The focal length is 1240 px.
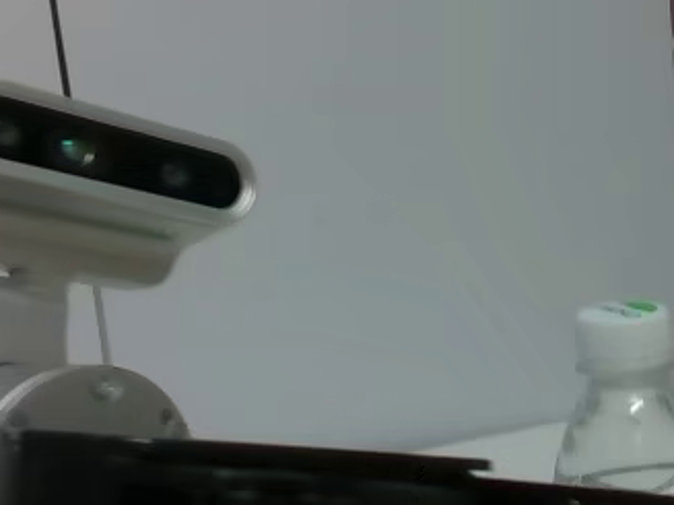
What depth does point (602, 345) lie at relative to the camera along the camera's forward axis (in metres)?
0.396

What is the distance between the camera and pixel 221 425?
81.7 centimetres

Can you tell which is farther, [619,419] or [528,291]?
[528,291]

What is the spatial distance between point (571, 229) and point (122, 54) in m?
0.315

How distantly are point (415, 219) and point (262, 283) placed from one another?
107 millimetres

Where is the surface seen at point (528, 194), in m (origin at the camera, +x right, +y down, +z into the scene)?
(0.128, -0.039, 0.830)

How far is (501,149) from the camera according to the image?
2.690 ft

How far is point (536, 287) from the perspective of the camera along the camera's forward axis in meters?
0.844

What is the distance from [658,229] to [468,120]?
0.161 meters

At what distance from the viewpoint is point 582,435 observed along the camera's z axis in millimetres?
408

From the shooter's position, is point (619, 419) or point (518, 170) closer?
point (619, 419)

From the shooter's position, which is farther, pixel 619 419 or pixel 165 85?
pixel 165 85

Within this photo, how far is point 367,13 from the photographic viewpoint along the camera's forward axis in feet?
2.577

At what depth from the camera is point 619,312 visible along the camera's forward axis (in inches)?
15.88

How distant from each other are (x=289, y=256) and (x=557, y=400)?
0.716 feet

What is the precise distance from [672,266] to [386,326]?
0.688 ft

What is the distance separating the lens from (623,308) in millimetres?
408

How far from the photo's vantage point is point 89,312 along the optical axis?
30.96 inches

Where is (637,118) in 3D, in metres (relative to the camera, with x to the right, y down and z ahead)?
(0.205, -0.092, 0.836)

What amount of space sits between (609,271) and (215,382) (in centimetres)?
27.7

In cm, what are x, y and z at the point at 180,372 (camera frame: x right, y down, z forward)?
(-9.8, 7.5, 80.3)
